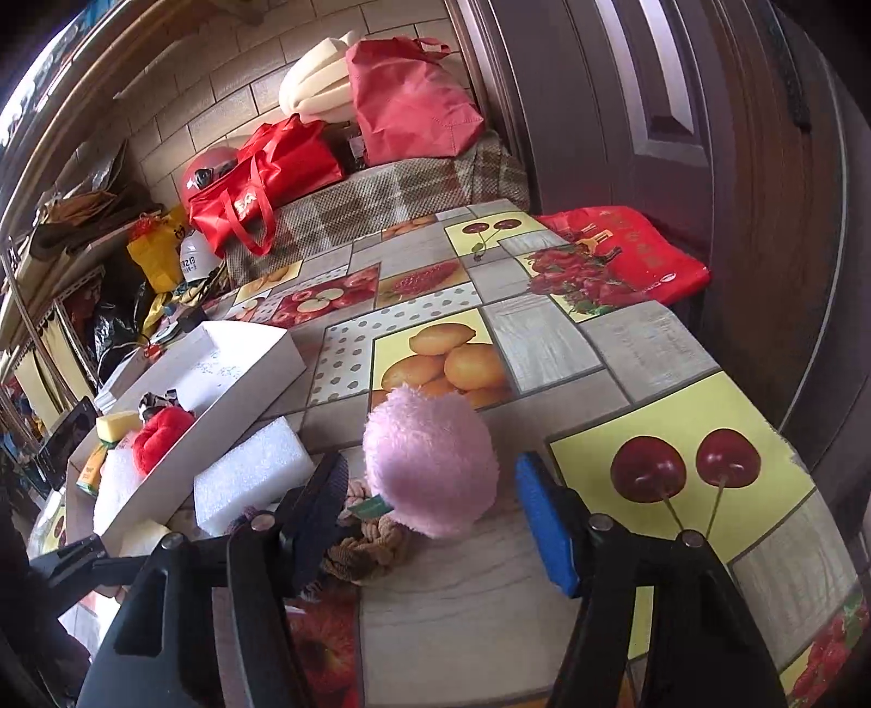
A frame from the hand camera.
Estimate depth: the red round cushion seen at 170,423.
20.2 cm.
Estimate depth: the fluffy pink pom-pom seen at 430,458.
12.4 cm.
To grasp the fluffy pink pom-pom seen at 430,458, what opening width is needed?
The fluffy pink pom-pom seen at 430,458: about 5.6 cm.
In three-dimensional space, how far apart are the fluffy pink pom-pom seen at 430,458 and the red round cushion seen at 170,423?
Approximately 21.9 cm.
